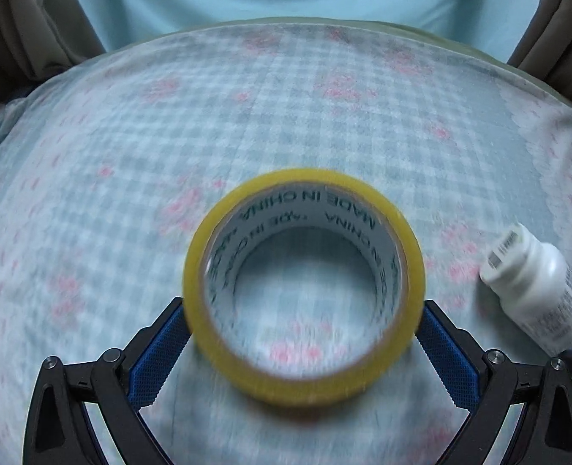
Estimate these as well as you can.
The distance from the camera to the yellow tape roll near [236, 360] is 89 mm.
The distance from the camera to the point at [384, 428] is 93 mm.
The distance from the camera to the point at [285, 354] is 116 mm.
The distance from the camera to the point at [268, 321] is 123 mm.
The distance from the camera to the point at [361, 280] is 129 mm.
